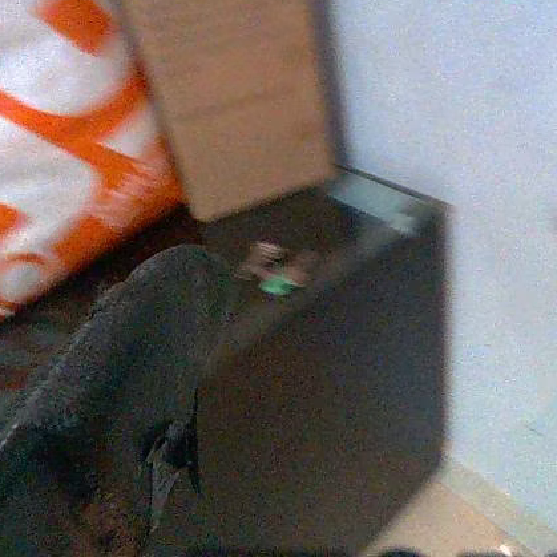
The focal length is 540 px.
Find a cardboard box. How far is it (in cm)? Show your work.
Location: (217, 1)
Opposite edges: (147, 71), (312, 17)
Size in pixels = √((312 - 147)² + (71 - 17)²) = 174 px
Actual size ≈ 17.2 cm
Distance from the camera = focal length × actual size / size in pixels = 540 × 17.2 / 174 = 53.4 cm
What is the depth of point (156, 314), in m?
0.07
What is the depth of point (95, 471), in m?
0.06
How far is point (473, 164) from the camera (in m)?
0.56
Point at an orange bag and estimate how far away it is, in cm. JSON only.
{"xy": [45, 165], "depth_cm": 47.2}
